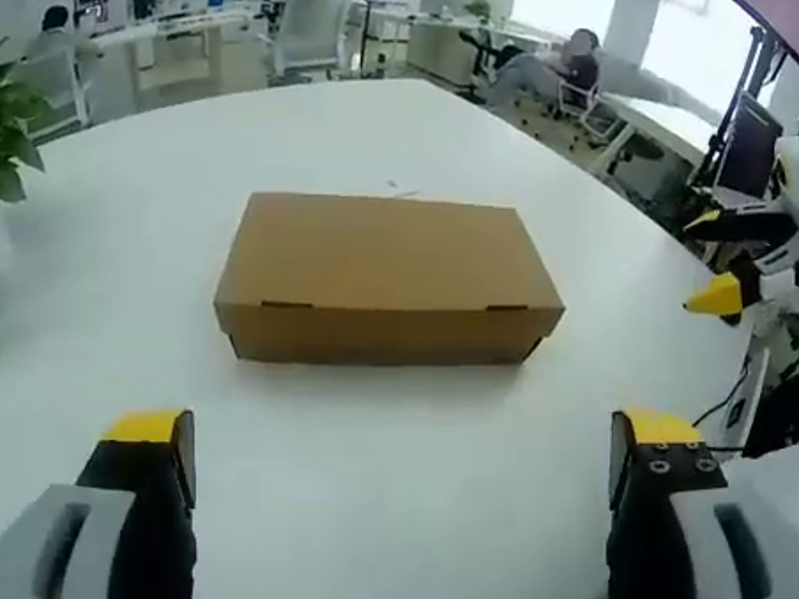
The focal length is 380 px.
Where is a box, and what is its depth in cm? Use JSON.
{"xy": [365, 281], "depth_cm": 30.8}
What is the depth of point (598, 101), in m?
2.115
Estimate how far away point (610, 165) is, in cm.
221.2
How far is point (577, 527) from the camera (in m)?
0.235
